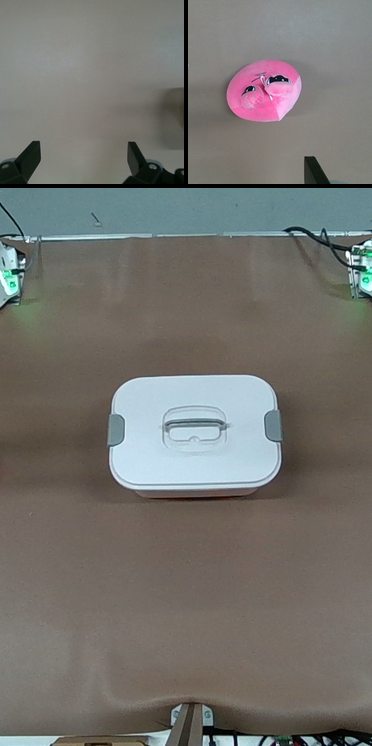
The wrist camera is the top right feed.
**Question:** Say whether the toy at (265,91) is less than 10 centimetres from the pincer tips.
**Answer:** no

